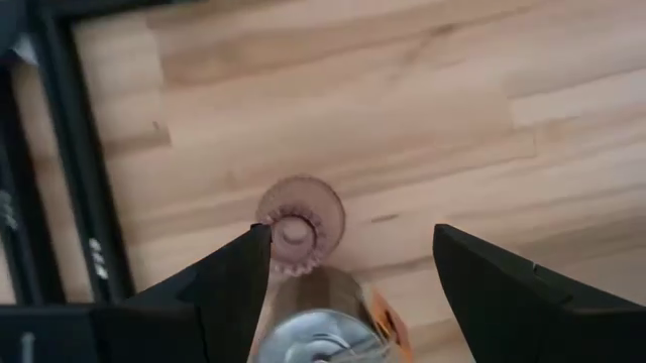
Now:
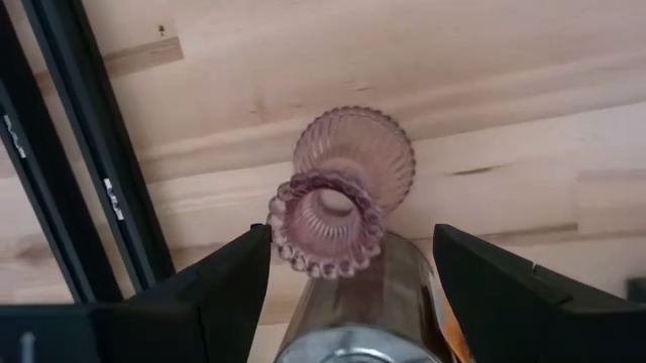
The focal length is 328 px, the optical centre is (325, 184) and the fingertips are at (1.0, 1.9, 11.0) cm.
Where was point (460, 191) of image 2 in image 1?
[378, 233]
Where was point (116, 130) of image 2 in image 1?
[106, 200]
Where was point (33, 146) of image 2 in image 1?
[24, 217]
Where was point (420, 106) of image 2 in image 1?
[347, 175]
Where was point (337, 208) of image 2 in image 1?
[294, 238]
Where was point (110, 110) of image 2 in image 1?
[103, 184]
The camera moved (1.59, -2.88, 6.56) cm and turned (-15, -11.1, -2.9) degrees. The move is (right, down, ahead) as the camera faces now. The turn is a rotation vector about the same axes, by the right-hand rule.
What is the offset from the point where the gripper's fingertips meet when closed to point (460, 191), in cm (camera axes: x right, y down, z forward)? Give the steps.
In image 1: (378, 233)
Lens distortion: small
With the camera's turn undone = (378, 233) rotated by (15, 11.1, 2.9) degrees = (445, 151)
Disparity in y = 151 - 191 = -40 px
Pixels from centre = 151 - 184 = -33 px
Depth = (focal length · move down - pixels from centre · move ahead) / disparity = (328 · (-2.88) - (-33) · 6.56) / (-40) = (-944.64 - (-216.48)) / (-40) = -728.16 / (-40) = 18.2 cm
Right of the camera = (x - centre x) · depth / focal length = (460 - 325) · 18.2 / 328 = 7.5 cm
Down from the camera = (y - centre y) · depth / focal length = (191 - 184) · 18.2 / 328 = 0.4 cm
Offset = (right, down, depth) - fingertips = (7.5, 0.4, 18.2) - (1.0, 1.9, 11.0) = (6.5, -1.5, 7.2) cm
Between the fingers? no
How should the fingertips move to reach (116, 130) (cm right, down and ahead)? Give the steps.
In image 1: (106, 200)
Lens distortion: small
With the camera's turn undone = (106, 200) rotated by (15, 11.1, 2.9) degrees = (186, 107)
Disparity in x = 186 - 116 = 70 px
Pixels from centre = 186 - 325 = -139 px
Depth = (focal length · move right - pixels from centre · move ahead) / disparity = (328 · 1.59 - (-139) · 6.56) / 70 = (521.52 - (-911.84)) / 70 = 1433.36 / 70 = 20.5 cm
Right of the camera ≈ -13.3 cm
Down from the camera ≈ -3.4 cm
Offset = (right, down, depth) - fingertips = (-13.3, -3.4, 20.5) - (1.0, 1.9, 11.0) = (-14.3, -5.3, 9.5) cm
Between the fingers? no
